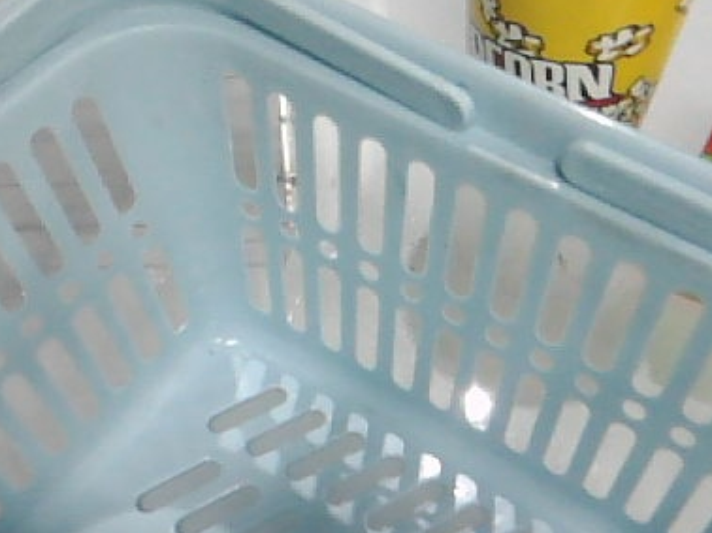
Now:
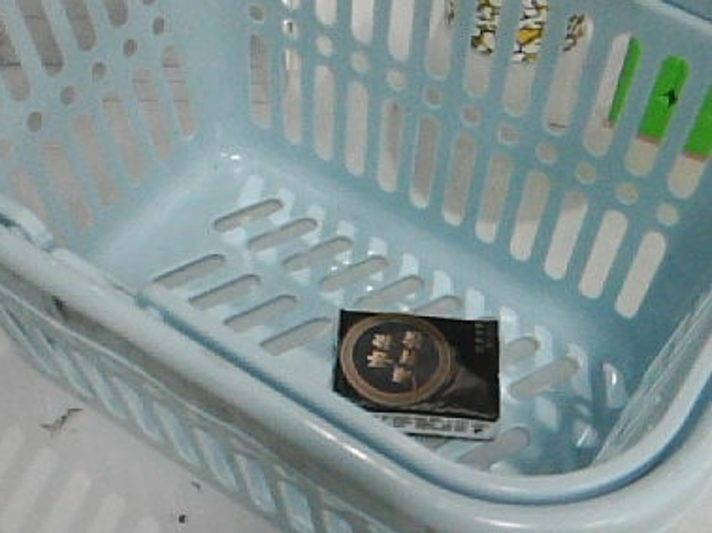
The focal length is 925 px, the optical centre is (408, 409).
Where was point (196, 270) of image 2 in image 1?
[187, 483]
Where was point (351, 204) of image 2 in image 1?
[363, 394]
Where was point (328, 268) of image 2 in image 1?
[337, 474]
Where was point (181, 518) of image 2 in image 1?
out of view
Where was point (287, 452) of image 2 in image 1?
out of view
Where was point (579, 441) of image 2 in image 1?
out of view
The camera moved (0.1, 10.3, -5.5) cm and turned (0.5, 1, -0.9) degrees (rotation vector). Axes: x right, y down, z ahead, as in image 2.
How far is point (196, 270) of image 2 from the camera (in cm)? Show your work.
In image 1: (187, 483)
Lens distortion: small
Without the rotation = (187, 483) rotated by (-0.5, -1, 0.9) degrees = (168, 488)
Shift in y = 488 - 270 = 218 px
Pixels from centre = 488 - 409 = 79 px
Depth = (focal length · move down - pixels from centre · move ahead) / shift = (925 · 10.3 - 79 · (-5.5)) / 218 = (9527.5 - (-434.5)) / 218 = 9962 / 218 = 45.7 cm
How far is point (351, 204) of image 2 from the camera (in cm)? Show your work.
In image 1: (363, 394)
Lens distortion: small
Without the rotation = (363, 394) rotated by (-0.5, -1, 0.9) degrees = (347, 401)
Shift in y = 401 - 204 = 197 px
Pixels from centre = 401 - 409 = -8 px
Depth = (focal length · move down - pixels from centre · move ahead) / shift = (925 · 10.3 - (-8) · (-5.5)) / 197 = (9527.5 - 44) / 197 = 9483.5 / 197 = 48.1 cm
